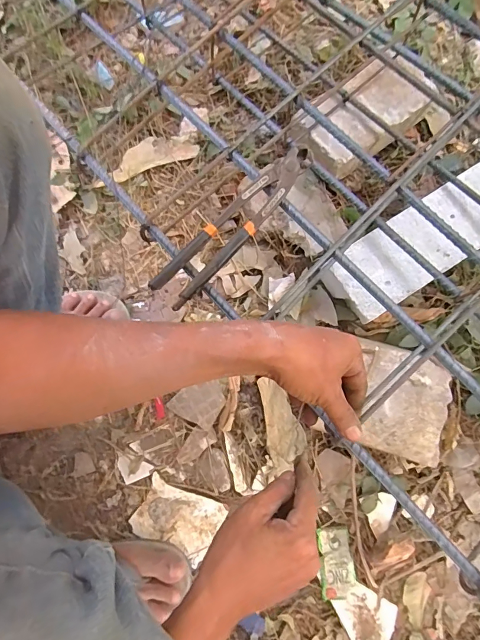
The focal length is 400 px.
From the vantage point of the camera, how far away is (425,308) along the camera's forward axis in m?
0.578

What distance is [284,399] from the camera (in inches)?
21.70

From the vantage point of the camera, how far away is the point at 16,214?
10.47 inches

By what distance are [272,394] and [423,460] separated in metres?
0.206

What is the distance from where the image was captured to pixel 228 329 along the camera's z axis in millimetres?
311

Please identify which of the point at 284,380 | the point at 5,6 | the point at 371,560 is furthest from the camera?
the point at 5,6

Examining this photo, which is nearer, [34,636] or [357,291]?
[34,636]

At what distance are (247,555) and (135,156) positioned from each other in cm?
55.8

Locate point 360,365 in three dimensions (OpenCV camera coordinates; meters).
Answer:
(0.112, 0.043, 0.373)

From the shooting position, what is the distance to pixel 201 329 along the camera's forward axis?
1.011 feet

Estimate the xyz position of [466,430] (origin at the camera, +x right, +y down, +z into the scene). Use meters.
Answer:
(0.307, 0.150, 0.546)

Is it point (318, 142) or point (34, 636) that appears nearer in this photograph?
point (34, 636)

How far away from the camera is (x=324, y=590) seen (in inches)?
19.72

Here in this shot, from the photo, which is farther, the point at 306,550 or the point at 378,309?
the point at 378,309

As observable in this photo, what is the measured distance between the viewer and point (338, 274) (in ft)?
1.738

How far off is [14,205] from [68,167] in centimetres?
41.2

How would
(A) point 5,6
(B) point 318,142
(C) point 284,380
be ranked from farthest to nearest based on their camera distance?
1. (A) point 5,6
2. (B) point 318,142
3. (C) point 284,380

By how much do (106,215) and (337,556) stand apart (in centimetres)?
57.7

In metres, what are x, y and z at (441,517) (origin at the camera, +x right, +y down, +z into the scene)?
(0.269, 0.264, 0.536)

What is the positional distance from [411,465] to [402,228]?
31.7cm

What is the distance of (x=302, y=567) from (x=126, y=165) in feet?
1.874

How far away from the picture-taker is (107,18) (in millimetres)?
684

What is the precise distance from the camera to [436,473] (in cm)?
54.0
